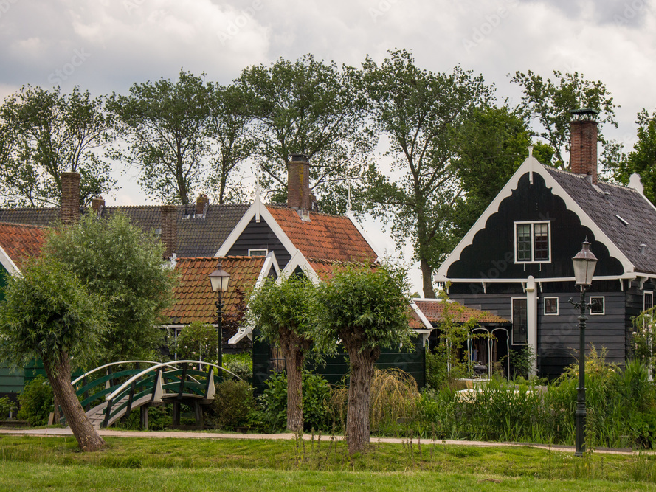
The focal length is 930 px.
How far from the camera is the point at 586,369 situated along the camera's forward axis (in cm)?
2470

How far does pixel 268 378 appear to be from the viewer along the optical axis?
856 inches

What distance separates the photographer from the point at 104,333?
2262 cm

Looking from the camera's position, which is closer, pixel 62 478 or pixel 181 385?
pixel 62 478

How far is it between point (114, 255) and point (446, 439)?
9.79 meters

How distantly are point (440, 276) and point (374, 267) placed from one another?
15228mm

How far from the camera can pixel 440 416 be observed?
1895 centimetres

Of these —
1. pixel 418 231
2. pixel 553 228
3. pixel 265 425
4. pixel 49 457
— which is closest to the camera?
pixel 49 457

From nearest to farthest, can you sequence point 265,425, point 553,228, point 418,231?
point 265,425 < point 553,228 < point 418,231

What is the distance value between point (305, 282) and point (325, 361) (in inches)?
130

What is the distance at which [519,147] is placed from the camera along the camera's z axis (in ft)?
143

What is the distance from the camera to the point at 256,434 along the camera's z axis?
1909 centimetres

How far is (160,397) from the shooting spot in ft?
66.4

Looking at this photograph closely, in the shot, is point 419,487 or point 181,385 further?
point 181,385

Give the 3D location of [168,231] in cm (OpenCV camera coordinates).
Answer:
(-610, -54, 3573)

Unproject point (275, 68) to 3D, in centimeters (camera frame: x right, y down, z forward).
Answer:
(-294, -998, 5237)

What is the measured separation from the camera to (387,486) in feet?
41.9

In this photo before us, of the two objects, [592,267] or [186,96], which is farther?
[186,96]

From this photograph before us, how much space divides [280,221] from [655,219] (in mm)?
15972

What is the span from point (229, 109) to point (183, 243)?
31.8 feet

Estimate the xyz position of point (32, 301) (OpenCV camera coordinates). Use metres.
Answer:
(-5.31, 0.99, 16.77)

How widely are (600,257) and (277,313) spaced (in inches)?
623

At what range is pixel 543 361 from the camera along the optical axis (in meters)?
32.2
